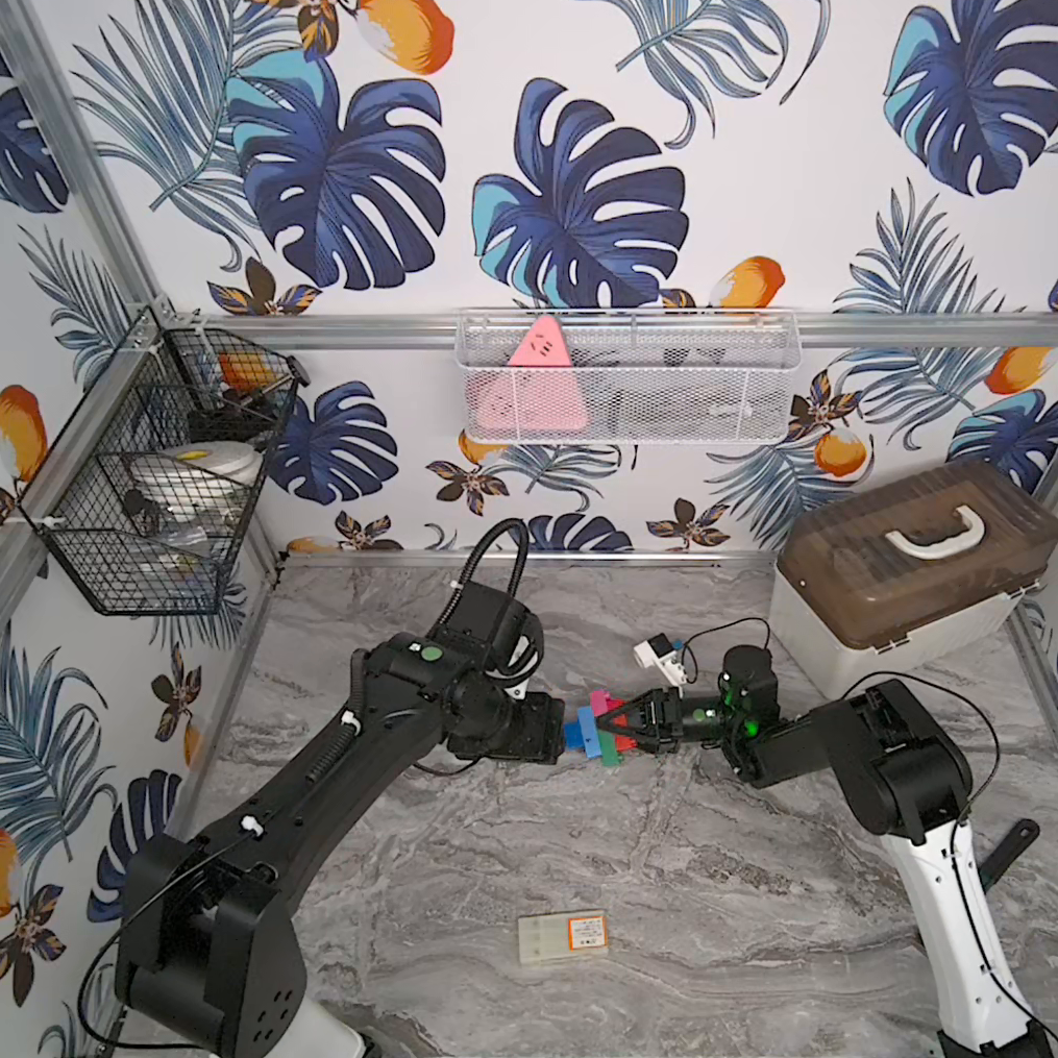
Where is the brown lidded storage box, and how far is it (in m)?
(959, 539), 0.966 m
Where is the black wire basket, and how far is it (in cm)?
(145, 493), 84.3 cm
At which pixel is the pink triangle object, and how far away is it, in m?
(540, 389), 0.919 m
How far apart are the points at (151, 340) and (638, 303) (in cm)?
57.6
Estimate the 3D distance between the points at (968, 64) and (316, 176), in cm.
66.6
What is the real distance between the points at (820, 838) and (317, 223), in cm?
92.2
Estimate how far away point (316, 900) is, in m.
0.897
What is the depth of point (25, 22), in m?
0.709
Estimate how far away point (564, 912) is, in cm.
88.7
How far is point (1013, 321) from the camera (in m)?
0.964
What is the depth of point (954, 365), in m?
1.014
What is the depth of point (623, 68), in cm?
75.4
